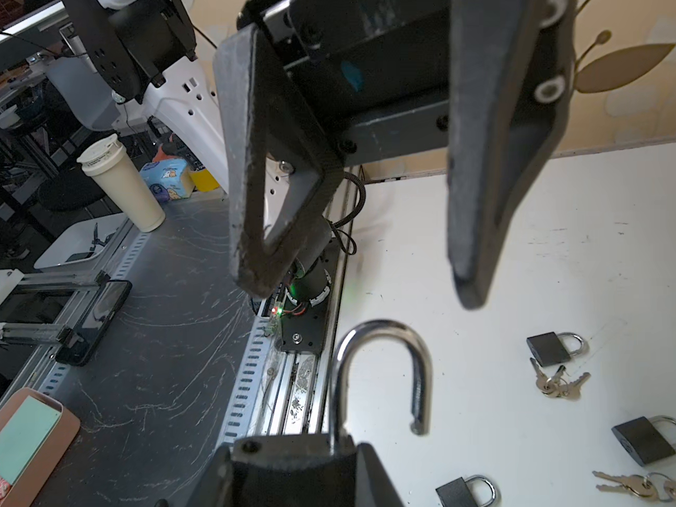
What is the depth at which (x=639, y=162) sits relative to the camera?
571 mm

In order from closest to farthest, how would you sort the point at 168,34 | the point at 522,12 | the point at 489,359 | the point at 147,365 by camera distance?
the point at 522,12
the point at 168,34
the point at 489,359
the point at 147,365

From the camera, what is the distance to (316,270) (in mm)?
512

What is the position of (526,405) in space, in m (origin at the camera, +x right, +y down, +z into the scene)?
(0.192, 0.149, 0.386)

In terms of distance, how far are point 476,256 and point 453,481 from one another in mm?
360

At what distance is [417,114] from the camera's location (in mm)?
135

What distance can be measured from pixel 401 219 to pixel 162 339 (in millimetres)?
440

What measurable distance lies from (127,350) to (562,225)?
687mm

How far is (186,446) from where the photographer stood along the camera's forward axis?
0.422m

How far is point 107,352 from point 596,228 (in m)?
0.758

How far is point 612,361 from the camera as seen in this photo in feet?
1.310

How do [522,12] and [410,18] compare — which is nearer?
[522,12]

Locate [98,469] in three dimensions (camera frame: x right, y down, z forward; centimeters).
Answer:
(-31.9, 27.0, 42.4)

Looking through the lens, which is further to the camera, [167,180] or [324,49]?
[167,180]

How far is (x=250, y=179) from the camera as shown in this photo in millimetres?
105

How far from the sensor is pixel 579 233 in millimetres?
512

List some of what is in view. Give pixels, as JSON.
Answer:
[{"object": "bright steel shackle", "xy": [340, 387]}]

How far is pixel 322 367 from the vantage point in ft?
1.500
